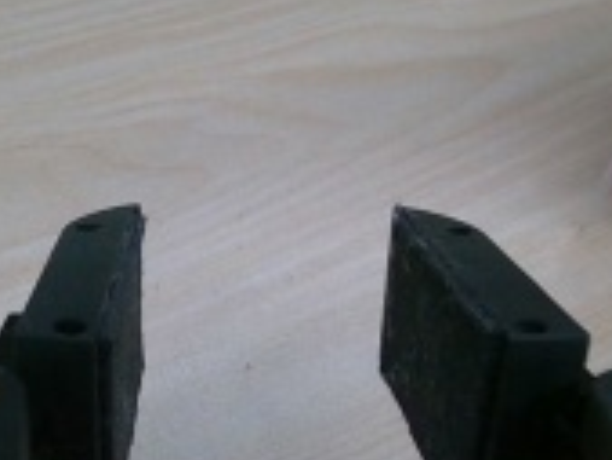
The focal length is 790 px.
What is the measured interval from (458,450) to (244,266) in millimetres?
95

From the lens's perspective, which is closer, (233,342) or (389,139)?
(233,342)

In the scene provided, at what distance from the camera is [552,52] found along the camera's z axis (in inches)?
9.41

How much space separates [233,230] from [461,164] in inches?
2.47

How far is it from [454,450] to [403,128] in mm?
132

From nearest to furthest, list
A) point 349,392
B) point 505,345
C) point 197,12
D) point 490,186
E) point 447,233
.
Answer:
point 505,345
point 447,233
point 349,392
point 490,186
point 197,12

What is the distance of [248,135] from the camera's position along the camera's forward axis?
7.94 inches

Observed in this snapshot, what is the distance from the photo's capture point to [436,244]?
0.101 m

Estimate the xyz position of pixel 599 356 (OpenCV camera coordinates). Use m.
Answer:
(0.063, 0.028, 0.176)

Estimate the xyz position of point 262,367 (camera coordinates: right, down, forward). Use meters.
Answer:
(-0.009, 0.029, 0.162)

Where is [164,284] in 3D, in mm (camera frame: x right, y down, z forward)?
(-31, 12, 171)

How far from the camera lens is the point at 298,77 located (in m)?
0.217

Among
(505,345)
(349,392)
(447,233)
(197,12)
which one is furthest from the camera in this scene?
(197,12)

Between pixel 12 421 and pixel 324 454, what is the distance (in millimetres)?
93

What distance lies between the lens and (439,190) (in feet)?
0.656

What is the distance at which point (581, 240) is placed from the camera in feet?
0.643

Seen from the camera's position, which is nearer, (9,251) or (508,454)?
(508,454)

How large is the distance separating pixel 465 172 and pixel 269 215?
0.053 m

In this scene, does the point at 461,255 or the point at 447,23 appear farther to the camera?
the point at 447,23

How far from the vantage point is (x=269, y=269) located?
0.178 m

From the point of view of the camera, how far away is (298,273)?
178mm

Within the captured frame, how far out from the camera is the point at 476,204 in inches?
7.81

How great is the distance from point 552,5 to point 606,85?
3.5 cm
